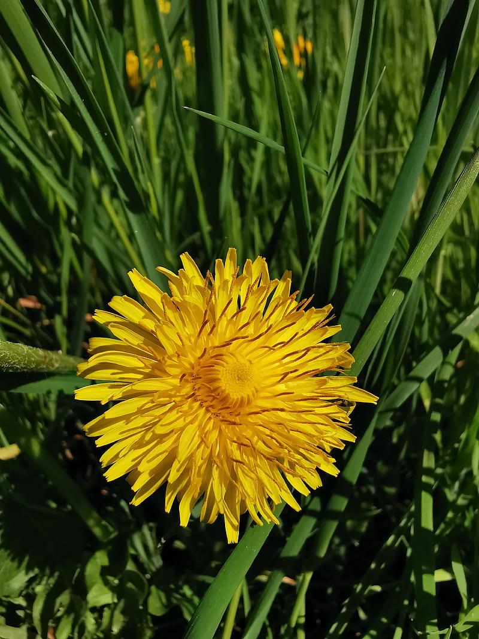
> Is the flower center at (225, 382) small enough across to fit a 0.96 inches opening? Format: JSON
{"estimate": true}
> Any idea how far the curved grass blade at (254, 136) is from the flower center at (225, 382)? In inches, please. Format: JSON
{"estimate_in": 1.7}
